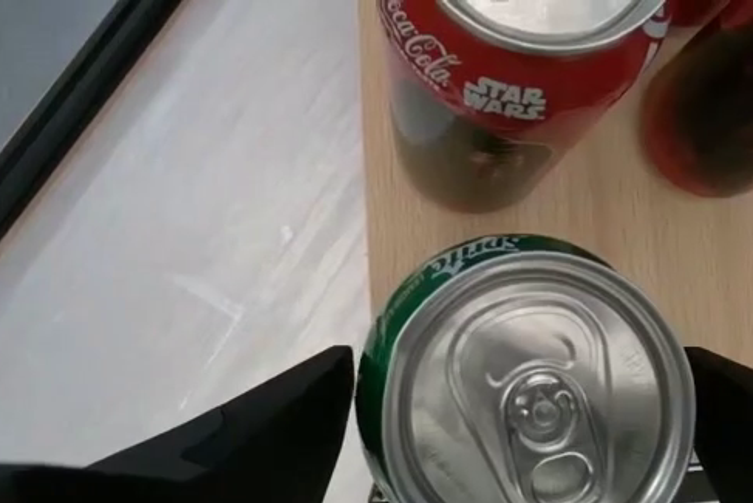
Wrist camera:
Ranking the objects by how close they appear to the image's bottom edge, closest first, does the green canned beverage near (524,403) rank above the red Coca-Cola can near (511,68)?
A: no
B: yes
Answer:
B
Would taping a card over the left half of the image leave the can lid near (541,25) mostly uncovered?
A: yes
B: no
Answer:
A
